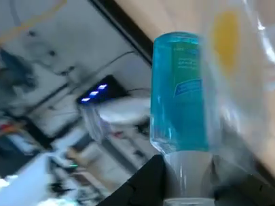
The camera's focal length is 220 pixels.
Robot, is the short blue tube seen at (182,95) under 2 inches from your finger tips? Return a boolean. true
